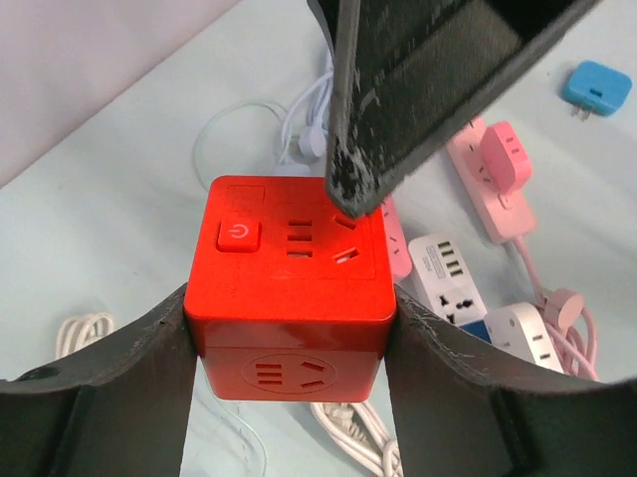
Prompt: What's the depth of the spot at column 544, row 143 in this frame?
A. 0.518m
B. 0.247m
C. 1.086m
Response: A. 0.518m

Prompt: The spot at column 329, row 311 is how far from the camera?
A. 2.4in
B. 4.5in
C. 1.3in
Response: B. 4.5in

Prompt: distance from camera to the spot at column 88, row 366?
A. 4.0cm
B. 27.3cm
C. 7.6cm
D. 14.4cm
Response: C. 7.6cm

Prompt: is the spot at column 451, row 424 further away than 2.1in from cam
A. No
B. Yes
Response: B. Yes

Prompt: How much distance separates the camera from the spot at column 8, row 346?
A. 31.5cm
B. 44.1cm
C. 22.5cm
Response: B. 44.1cm

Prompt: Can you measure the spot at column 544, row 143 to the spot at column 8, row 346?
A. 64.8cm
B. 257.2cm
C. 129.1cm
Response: A. 64.8cm

